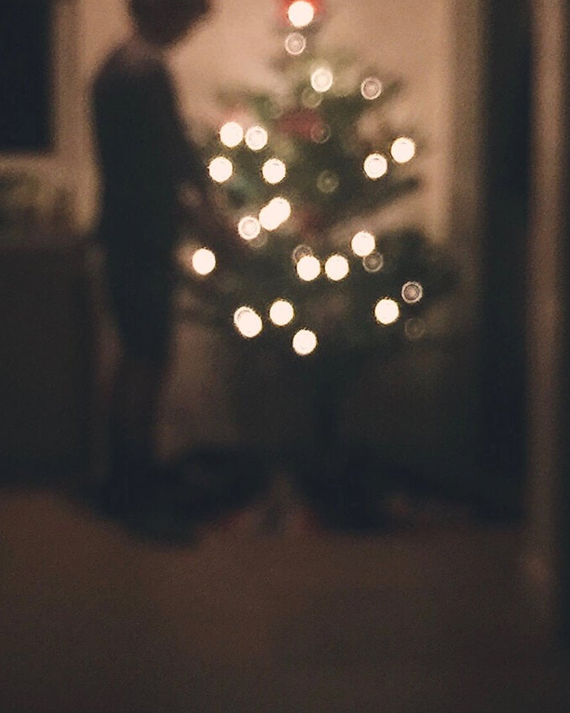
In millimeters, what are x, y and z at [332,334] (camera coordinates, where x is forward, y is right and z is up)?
(4283, 135, 63)

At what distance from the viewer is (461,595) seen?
3390 mm

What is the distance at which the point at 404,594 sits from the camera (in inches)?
134

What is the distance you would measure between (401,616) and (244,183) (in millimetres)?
1546

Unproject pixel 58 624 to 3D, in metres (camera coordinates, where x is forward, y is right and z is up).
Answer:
(3.13, -0.47, -0.56)

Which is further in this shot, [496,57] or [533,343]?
[496,57]

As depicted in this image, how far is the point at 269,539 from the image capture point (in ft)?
13.1

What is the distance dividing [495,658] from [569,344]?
63cm

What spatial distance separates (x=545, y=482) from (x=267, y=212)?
1.42 meters

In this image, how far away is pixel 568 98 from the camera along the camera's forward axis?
115 inches

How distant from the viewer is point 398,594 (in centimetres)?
342

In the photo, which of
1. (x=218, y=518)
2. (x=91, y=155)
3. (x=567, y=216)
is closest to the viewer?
(x=567, y=216)

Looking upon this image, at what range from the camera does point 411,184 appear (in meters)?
4.33

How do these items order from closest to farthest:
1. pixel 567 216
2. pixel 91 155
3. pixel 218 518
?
pixel 567 216, pixel 218 518, pixel 91 155

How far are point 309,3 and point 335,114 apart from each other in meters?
0.35

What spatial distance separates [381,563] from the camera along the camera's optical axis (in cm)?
372

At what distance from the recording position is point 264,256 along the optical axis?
4.23 meters

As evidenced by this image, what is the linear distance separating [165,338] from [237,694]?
1556 mm

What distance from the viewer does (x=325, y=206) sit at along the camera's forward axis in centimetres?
433

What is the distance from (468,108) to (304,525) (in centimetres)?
148

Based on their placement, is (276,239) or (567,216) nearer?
(567,216)

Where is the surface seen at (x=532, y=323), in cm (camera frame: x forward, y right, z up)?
(332, 54, 7)

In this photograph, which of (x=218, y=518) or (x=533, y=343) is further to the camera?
(x=218, y=518)
